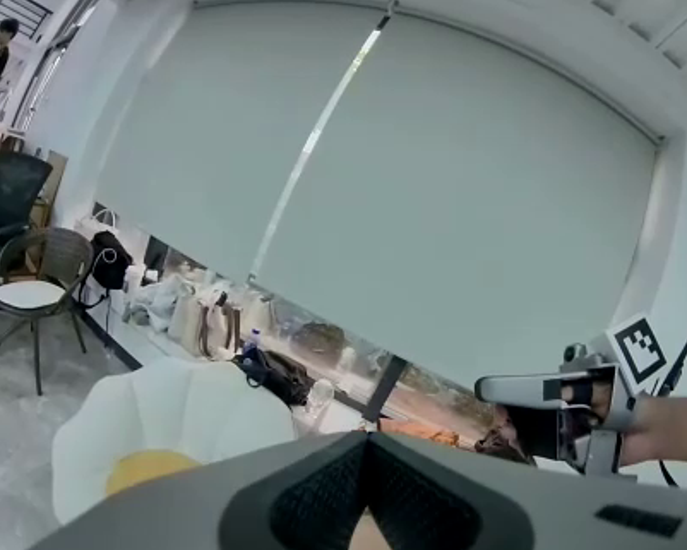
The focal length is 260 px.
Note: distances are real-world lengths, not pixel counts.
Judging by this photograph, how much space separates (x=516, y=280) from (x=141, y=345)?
6.323ft

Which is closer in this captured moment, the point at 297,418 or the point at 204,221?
the point at 297,418

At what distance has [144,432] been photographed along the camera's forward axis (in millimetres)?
711

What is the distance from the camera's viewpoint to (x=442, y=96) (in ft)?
3.699

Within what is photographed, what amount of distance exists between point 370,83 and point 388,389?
155.6cm

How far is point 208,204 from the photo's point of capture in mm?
1353

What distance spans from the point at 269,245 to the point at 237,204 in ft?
0.980

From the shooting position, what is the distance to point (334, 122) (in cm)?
122.8

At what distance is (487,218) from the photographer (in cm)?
106.5

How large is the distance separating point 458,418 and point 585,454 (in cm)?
139.3

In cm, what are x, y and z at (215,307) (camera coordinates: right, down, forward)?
(-61.5, 14.4, 117.7)

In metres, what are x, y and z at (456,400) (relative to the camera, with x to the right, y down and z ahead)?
(0.668, 0.735, 1.331)

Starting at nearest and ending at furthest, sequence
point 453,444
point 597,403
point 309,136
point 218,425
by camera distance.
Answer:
point 597,403
point 218,425
point 453,444
point 309,136

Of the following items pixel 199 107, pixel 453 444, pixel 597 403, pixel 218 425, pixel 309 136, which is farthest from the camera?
pixel 199 107

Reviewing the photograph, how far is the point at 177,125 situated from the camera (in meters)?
1.442

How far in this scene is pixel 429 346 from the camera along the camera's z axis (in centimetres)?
108.9

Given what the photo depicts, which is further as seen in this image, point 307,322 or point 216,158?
point 307,322

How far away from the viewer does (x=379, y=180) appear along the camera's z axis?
1.169 meters

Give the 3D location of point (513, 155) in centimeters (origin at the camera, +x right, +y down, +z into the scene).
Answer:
(78.7, -59.7, 105.1)

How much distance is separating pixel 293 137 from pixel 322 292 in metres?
0.796

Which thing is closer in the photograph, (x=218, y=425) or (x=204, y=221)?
(x=218, y=425)

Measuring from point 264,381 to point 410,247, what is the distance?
81.1cm

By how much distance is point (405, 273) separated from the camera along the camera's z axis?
1.127m
